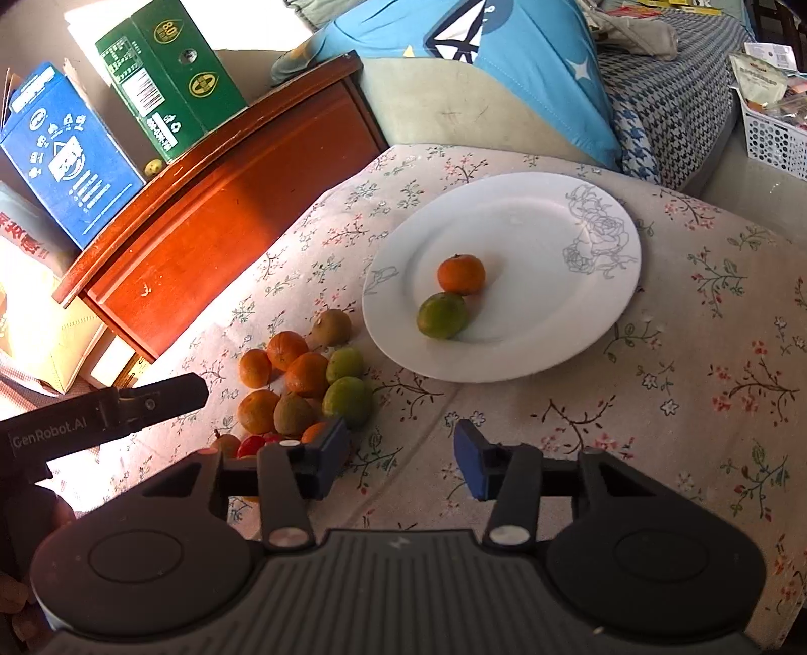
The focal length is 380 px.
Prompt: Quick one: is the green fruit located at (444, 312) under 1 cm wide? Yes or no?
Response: No.

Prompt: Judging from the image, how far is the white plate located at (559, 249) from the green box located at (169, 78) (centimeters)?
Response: 42.7 cm.

